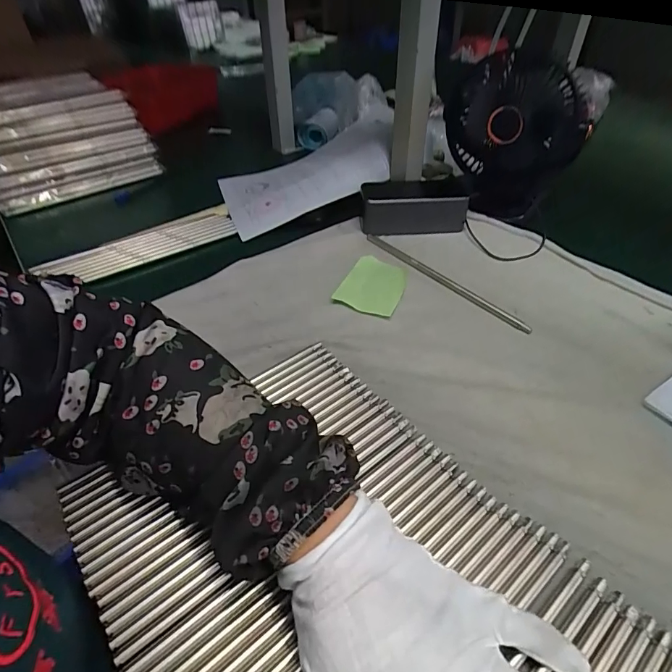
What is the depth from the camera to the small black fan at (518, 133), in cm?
53.9
